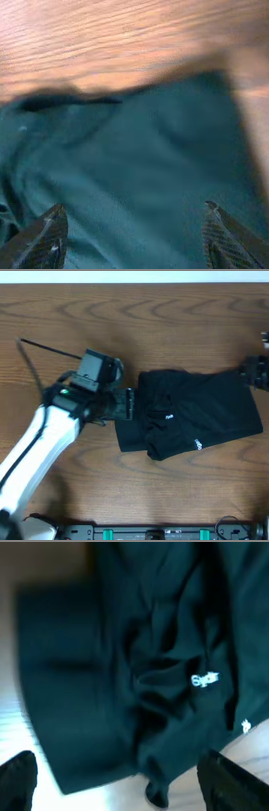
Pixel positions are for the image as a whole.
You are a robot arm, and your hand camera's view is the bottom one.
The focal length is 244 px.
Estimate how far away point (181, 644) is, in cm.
20.0
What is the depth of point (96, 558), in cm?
19.2
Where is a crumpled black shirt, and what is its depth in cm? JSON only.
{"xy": [177, 654], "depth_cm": 20.1}
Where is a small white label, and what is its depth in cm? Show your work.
Location: (205, 680)
Edges: (190, 682), (218, 677)
Size in the image = sqrt((218 - 190)**2 + (682 - 677)**2) = 28 px
True size ~ 2.5 cm
Distance = focal length * true size / size in the image = 244 * 2.5 / 28 = 21.8 cm
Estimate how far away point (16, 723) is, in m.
0.19
